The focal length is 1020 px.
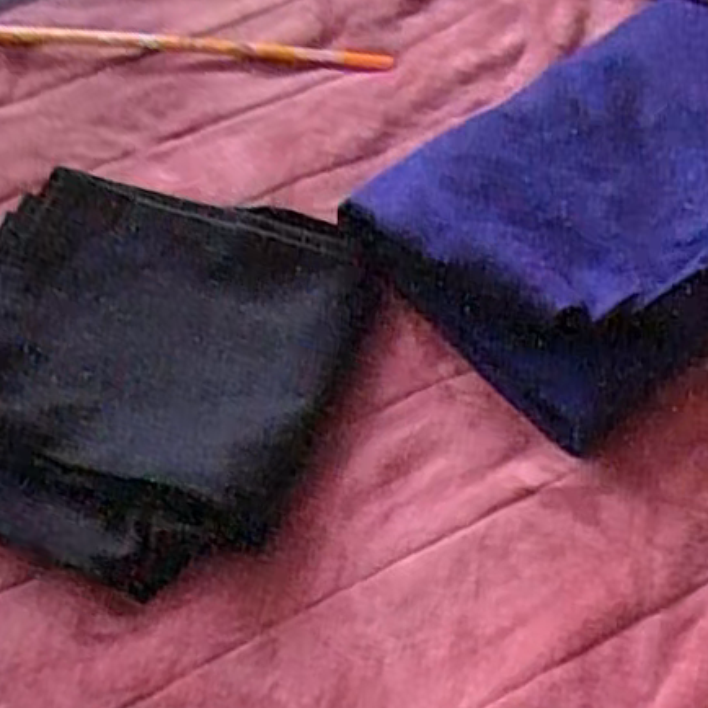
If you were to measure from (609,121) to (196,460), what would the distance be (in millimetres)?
363

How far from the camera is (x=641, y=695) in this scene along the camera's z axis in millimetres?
527

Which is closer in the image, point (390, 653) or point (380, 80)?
point (390, 653)

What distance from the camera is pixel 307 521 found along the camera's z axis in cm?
58.9

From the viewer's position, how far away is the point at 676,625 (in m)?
0.55

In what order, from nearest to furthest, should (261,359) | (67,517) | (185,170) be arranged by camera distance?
1. (67,517)
2. (261,359)
3. (185,170)

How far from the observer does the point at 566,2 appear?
0.88 meters

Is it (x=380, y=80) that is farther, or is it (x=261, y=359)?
(x=380, y=80)

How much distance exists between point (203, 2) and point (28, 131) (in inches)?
8.14

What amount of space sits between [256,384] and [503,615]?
207 millimetres

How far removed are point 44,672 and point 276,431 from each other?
0.620 ft

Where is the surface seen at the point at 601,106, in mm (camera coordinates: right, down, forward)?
(170, -169, 712)

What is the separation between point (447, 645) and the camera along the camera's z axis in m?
0.55

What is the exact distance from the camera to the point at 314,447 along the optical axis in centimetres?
62.0

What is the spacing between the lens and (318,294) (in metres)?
0.67

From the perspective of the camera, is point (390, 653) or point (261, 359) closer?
point (390, 653)

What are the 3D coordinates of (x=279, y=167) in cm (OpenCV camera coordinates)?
(-5.5, -13.7, 76.9)

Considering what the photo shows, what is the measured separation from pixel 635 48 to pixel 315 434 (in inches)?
14.73

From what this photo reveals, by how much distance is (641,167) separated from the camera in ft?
2.19

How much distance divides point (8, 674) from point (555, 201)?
1.416 ft

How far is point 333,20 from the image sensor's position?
87.2 cm

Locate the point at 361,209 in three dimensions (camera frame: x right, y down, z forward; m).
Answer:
(0.005, -0.094, 0.681)

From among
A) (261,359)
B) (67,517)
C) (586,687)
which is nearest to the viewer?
(586,687)
